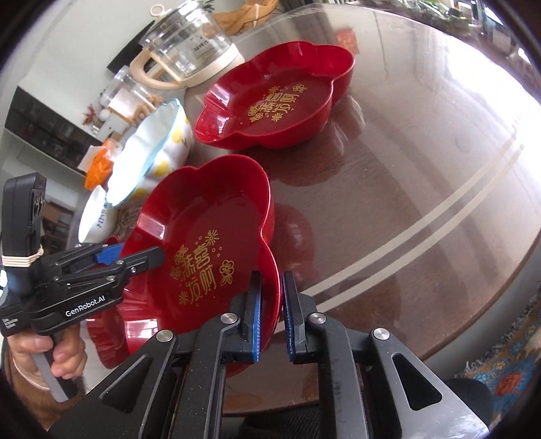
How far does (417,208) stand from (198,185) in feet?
0.584

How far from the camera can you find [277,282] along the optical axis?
9.9 cm

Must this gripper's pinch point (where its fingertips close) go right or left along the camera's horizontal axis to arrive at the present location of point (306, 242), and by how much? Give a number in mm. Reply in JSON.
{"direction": "right", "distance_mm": 28}

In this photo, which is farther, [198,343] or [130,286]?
[130,286]

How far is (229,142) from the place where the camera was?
18.1cm

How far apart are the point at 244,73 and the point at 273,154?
0.477 ft

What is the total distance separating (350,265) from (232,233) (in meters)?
0.087

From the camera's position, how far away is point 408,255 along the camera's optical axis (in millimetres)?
114

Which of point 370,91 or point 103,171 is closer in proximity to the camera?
point 370,91

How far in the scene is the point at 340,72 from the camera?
16.5cm

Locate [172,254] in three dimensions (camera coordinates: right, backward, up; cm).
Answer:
(-8.8, -17.9, -2.9)

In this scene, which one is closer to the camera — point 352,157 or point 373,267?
point 373,267

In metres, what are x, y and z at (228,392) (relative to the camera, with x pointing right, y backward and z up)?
(-0.034, -0.134, -0.146)

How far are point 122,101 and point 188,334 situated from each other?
538mm

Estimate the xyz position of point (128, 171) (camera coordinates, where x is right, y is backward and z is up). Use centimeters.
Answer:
(-24.1, -29.5, 9.0)

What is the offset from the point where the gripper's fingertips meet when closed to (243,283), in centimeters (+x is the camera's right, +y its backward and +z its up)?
(-1.7, -0.3, -0.3)

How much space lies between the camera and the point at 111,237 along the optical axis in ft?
0.752

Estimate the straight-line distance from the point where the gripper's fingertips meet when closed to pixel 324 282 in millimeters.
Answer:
38

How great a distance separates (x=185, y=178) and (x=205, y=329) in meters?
0.142

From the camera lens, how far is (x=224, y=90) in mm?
235

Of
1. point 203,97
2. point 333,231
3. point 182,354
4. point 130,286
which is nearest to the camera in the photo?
point 182,354

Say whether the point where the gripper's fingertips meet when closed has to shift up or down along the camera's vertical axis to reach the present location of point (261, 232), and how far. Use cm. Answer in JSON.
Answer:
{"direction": "up", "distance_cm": 3.2}

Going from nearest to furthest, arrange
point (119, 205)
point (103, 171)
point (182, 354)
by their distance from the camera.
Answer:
1. point (182, 354)
2. point (119, 205)
3. point (103, 171)

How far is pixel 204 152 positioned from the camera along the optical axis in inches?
9.80

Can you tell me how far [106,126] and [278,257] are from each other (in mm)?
3328

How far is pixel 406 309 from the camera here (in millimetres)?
104

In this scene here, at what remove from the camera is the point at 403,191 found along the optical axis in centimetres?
12.8
